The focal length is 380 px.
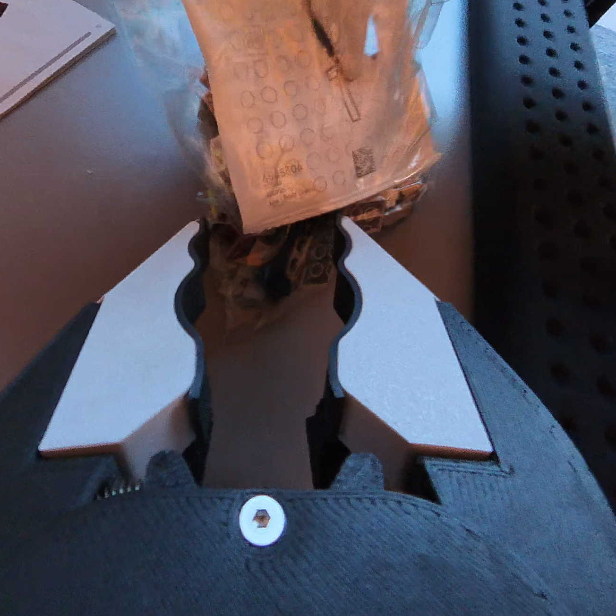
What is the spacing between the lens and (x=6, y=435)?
0.064 meters

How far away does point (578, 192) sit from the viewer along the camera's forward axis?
0.229 metres

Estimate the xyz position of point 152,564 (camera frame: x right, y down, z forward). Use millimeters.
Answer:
(-19, 30, 50)

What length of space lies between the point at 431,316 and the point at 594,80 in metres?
0.307

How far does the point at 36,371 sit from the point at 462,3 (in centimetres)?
39.0

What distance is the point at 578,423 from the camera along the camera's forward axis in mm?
181

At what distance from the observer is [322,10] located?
0.111 m

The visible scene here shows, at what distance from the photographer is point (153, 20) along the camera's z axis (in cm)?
10.3

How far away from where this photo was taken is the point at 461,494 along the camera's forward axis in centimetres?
6.3

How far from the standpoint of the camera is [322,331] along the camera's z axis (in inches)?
6.95

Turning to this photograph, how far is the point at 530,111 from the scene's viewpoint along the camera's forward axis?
0.782 ft

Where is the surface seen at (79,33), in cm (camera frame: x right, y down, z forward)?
(-12.3, -14.7, 17.3)

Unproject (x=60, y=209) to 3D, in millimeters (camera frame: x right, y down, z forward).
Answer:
(-107, -44, 150)

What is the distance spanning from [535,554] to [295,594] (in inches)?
1.28

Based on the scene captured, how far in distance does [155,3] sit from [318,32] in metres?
0.052

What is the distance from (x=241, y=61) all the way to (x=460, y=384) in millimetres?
108

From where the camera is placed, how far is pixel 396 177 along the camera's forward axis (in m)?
0.132
